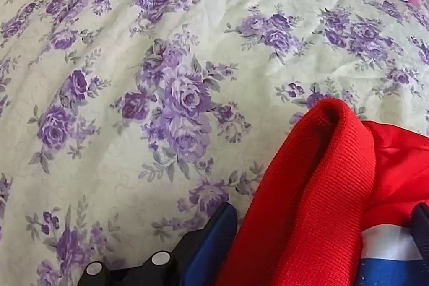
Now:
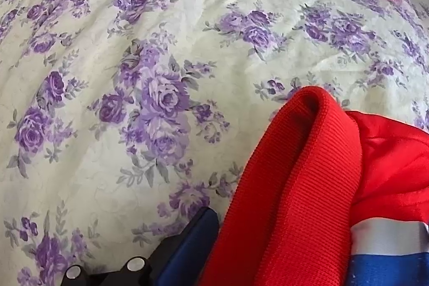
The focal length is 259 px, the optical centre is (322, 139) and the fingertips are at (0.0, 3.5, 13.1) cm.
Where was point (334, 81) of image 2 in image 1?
[352, 88]
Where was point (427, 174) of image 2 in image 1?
out of view
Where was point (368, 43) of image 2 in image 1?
[386, 50]
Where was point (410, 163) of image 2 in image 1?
[421, 172]
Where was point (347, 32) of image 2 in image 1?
[366, 38]
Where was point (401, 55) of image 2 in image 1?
[417, 62]
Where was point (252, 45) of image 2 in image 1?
[273, 49]
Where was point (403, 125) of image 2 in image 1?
[416, 135]
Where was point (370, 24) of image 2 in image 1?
[388, 30]
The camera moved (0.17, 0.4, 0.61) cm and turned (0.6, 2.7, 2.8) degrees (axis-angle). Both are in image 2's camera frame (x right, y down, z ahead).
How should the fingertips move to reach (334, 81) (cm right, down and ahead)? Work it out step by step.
In image 1: (352, 88)
Lens distortion: small
Without the rotation = (352, 88) rotated by (-0.6, -2.7, -2.8) degrees = (337, 90)
Disparity in y = 90 - 81 = 9 px, too small to triangulate
Depth by eye ≈ 16.5 cm
Right of the camera = (x - centre x) · depth / focal length = (334 - 322) · 16.5 / 259 = 0.8 cm
Down from the camera = (y - centre y) · depth / focal length = (81 - 139) · 16.5 / 259 = -3.7 cm
Offset = (right, down, depth) - fingertips = (0.8, -3.7, 16.5) - (0.0, 3.5, 13.1) = (0.8, -7.2, 3.4) cm
Between the fingers? no
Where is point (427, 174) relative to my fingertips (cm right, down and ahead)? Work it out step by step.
In image 1: out of view, so can't triangulate
Depth by eye ≈ 14.5 cm
Right of the camera ≈ 6.2 cm
Down from the camera ≈ 2.1 cm
Offset = (right, down, depth) - fingertips = (6.2, 2.1, 14.5) - (0.0, 3.5, 13.1) = (6.2, -1.4, 1.4) cm
Between the fingers? no
